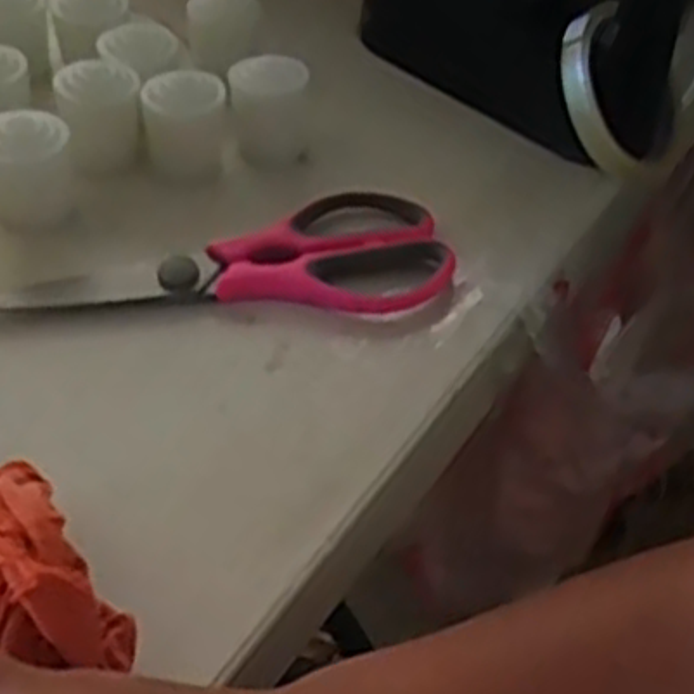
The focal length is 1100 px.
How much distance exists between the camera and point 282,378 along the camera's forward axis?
44.7 cm

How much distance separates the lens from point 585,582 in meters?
0.34

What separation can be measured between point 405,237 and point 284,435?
12.1 centimetres

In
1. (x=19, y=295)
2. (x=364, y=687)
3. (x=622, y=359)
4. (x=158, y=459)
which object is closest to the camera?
(x=364, y=687)

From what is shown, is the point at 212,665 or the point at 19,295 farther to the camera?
the point at 19,295

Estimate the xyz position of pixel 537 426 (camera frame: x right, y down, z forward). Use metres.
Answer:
(0.091, 0.038, 0.522)

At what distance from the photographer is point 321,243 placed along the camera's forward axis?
0.49m

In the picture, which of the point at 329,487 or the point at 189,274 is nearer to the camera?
the point at 329,487

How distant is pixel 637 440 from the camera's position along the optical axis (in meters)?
0.64

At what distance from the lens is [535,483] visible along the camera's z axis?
553 mm

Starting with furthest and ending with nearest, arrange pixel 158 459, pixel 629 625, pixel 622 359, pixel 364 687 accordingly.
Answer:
pixel 622 359 → pixel 158 459 → pixel 629 625 → pixel 364 687

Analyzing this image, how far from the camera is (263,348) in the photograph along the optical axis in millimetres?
458

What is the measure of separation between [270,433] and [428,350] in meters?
0.08

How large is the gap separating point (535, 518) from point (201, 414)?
0.731ft

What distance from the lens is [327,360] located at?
0.46m

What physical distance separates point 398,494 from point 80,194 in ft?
0.69

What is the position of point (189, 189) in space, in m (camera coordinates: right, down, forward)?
(-0.077, -0.077, 0.544)

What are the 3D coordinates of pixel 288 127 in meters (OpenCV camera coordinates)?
(-0.028, -0.107, 0.539)

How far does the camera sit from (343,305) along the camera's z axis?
18.68 inches

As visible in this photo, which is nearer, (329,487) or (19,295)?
(329,487)

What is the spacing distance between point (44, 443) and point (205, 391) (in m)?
0.06

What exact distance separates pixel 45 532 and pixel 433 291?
0.706 ft

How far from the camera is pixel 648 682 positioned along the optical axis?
306 mm
